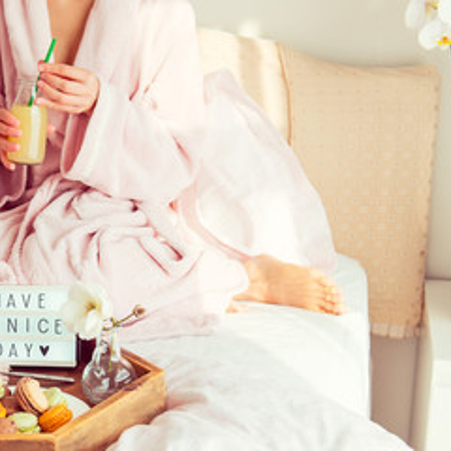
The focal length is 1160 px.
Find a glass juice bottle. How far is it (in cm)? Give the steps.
Position in the image: (29, 126)
Endpoints: (27, 79), (31, 164)
Size in pixels = √((31 − 27)² + (164 − 79)²) = 85 px
Physical size ≈ 14.1 cm
Distance = focal length × physical size / size in pixels = 1160 × 14.1 / 85 = 192.4 cm
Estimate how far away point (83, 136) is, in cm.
209.6
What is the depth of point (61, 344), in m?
1.556
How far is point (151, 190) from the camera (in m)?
2.126
